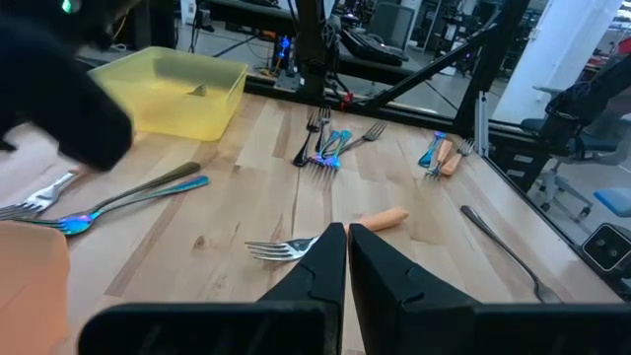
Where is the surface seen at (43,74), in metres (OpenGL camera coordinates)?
(-0.094, 0.036, -0.108)

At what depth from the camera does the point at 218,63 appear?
65.6 cm

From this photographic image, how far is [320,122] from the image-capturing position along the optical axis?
63.0 centimetres

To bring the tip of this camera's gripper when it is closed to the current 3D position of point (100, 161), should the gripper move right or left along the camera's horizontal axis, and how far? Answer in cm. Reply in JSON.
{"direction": "left", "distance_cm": 10.1}

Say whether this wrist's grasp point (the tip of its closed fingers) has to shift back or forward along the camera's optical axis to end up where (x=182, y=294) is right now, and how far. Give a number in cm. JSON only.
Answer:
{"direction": "forward", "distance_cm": 13.8}

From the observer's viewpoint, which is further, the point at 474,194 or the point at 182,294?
the point at 474,194

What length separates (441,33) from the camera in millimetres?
4650

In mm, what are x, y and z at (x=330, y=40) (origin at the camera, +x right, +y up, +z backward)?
(25, 280, -640)

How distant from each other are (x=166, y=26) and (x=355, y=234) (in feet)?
6.69

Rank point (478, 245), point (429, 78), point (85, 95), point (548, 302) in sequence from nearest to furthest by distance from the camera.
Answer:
point (85, 95), point (548, 302), point (478, 245), point (429, 78)

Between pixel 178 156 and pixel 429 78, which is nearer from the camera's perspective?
pixel 178 156

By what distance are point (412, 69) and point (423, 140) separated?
50.1cm

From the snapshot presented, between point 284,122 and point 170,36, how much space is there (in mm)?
1557

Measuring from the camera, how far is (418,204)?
1.430ft

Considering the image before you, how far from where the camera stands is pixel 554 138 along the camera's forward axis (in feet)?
2.50

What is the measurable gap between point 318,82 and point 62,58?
24.57 inches

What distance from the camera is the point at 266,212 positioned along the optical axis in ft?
1.17

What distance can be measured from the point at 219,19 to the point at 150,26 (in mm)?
970

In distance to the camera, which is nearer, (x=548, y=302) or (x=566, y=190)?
(x=548, y=302)

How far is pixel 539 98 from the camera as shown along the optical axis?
340.0cm

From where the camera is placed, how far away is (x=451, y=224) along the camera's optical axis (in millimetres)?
408

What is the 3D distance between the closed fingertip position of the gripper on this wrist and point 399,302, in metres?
0.05

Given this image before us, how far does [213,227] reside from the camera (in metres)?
0.32

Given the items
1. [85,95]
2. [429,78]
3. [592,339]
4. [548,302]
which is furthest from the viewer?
[429,78]

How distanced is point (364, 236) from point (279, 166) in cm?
36.5

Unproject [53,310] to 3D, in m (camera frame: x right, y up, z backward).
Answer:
(-0.161, -0.079, -0.193)

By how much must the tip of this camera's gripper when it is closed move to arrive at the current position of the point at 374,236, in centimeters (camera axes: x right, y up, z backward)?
(0.6, 0.3, 1.6)
